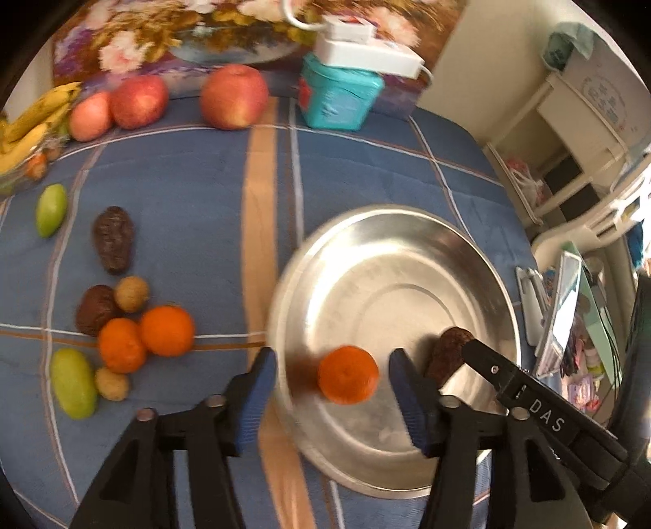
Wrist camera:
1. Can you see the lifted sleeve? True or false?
false
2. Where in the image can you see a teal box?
<338, 98>
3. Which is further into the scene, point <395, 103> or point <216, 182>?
Point <395, 103>, by depth.
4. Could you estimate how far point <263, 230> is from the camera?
Roughly 7.3 inches.
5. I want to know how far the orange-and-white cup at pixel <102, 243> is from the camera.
I don't see an orange-and-white cup.
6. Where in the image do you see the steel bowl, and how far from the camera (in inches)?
<407, 244>, 8.6 inches
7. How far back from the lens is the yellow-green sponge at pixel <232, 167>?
This image doesn't seem to have a yellow-green sponge in it.
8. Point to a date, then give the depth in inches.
<450, 350>, 6.9 inches
